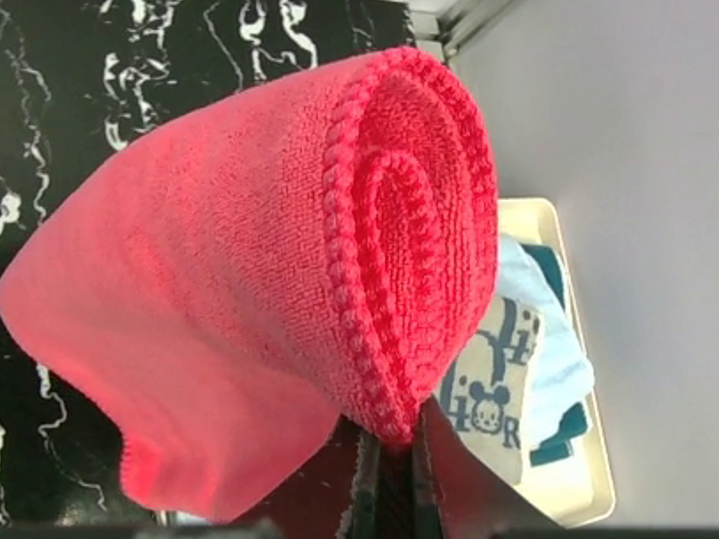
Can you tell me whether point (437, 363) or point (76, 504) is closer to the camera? point (437, 363)
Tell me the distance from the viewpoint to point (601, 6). 55.9 cm
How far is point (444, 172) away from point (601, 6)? 49.4 cm
